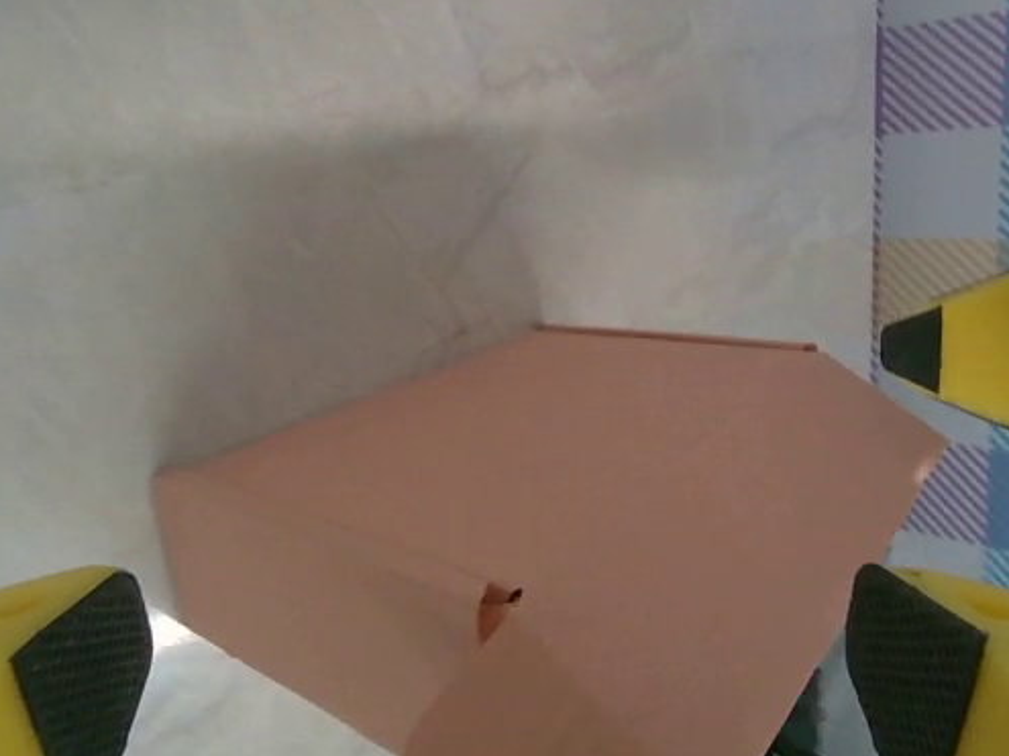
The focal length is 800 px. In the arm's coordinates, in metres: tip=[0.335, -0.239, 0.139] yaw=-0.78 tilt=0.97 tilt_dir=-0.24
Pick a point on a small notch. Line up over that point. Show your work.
Small notch: at (498, 598)
Going straight down, the gripper lands at: (52, 468)
Gap right in the image ≈ 0.026 m
Gap up in the image ≈ -0.012 m
Image right, in the arm's axes = (cos(yaw), sin(yaw)) = (cos(-0.78), sin(-0.78)) = (0.711, -0.703)
Image up, in the arm's axes = (-sin(yaw), cos(yaw)) = (0.703, 0.711)
Move = gap right · image right + gap up · image up = 0.026 · (0.711, -0.703) + (-0.012) · (0.703, 0.711) = (0.010, -0.027) m
Target = tip + move = (0.335, -0.239) + (0.010, -0.027) = (0.345, -0.266) m
Length of the move = √(0.010² + (-0.027)²) = 0.029 m
Lined up to begin with (within 0.02 m)? 0.029 ≥ 0.02, so no
